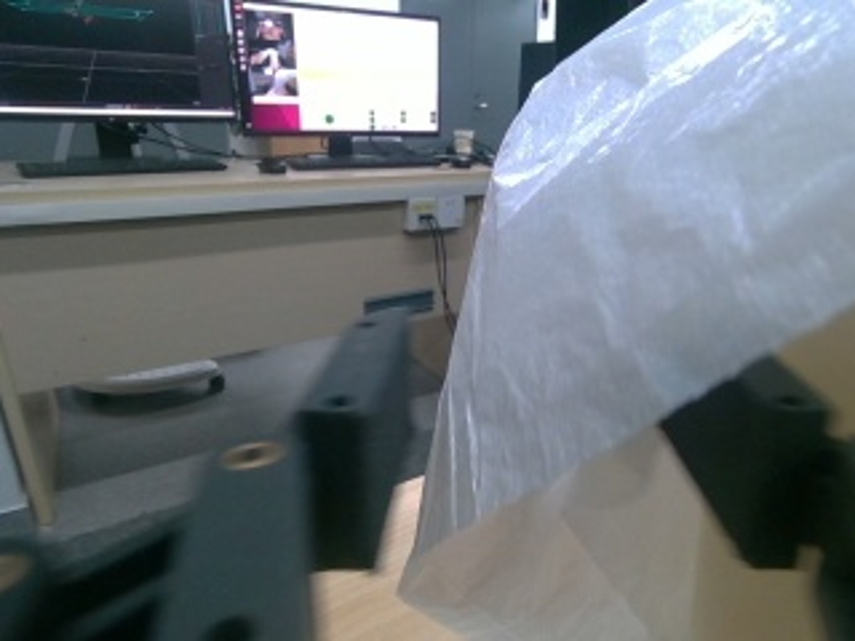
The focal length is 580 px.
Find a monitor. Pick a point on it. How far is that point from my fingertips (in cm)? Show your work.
Where the fingertips would meet: pixel (529, 358), depth ≈ 11.4 cm
Monitor: pixel (335, 65), depth ≈ 162.7 cm
Ahead = object depth - fingertip depth = 162.7 - 11.4 = 151.3 cm
Right of the fingertips ≈ -41.6 cm
Down from the fingertips ≈ -72.4 cm
Total distance = √(ahead² + right² + down²) = √(151.3² + (-41.6)² + (-72.4)²) = 172.8 cm
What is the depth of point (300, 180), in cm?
138.0
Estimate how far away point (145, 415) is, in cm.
168.3
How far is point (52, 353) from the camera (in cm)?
118.7
